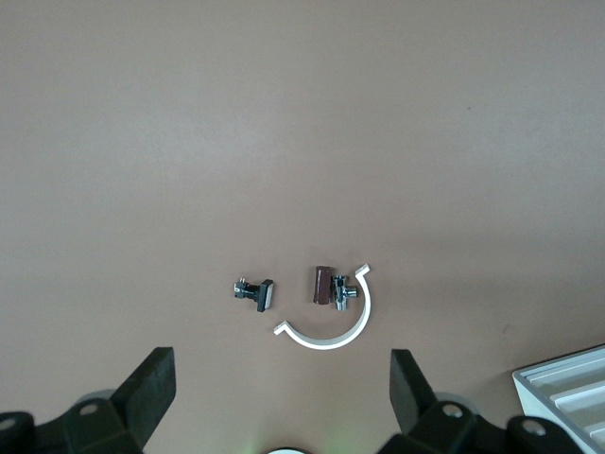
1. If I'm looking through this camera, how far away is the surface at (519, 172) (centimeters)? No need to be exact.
60 centimeters
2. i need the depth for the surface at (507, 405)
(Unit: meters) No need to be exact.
0.66 meters
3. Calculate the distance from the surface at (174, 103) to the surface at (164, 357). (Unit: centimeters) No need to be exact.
56 centimeters
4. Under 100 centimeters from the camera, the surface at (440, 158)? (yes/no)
yes
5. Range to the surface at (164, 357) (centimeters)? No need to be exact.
14 centimeters
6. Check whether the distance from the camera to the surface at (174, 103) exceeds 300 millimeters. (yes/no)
yes
